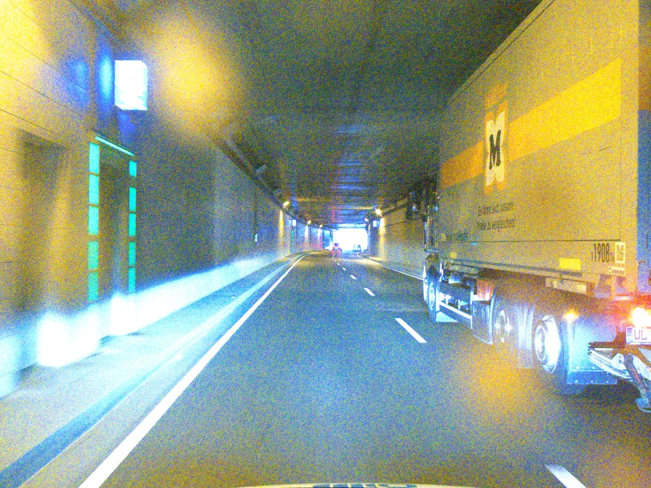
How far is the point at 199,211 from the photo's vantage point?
573 inches

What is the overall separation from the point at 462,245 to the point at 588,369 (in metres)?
4.41

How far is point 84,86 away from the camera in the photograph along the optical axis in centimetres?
717

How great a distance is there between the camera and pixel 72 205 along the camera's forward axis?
24.7ft

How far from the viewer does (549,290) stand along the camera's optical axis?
693 cm

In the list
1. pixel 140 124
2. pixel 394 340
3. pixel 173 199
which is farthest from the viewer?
pixel 173 199

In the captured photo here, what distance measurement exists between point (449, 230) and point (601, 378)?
5.85 metres

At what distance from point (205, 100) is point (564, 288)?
1004 centimetres

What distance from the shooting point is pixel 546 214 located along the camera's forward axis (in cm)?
678

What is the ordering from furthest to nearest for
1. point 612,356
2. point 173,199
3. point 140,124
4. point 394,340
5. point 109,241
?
point 173,199
point 394,340
point 140,124
point 109,241
point 612,356

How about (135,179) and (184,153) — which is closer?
(135,179)

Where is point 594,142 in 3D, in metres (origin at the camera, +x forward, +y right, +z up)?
(5.61, 2.31, 0.83)

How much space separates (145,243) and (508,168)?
5.34m

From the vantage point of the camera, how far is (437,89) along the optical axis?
14070mm

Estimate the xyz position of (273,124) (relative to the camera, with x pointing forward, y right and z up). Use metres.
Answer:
(18.25, -1.45, 3.17)

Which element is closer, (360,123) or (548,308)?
(548,308)

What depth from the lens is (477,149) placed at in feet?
31.7

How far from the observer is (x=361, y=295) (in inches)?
757

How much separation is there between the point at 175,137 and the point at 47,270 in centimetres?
600

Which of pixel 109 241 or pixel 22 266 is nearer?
pixel 22 266

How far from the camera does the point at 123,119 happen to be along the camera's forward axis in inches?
342

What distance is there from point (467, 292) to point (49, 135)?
21.3 feet

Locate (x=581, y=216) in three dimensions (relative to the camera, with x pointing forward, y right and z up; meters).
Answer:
(5.93, 2.32, 0.24)
